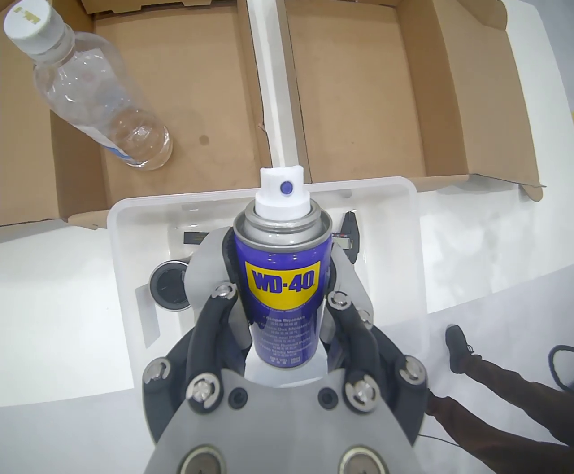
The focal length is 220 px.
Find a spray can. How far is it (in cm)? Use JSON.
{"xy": [281, 231], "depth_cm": 8.7}
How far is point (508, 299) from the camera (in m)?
1.22
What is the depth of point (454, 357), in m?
1.09
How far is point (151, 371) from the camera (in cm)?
7.1
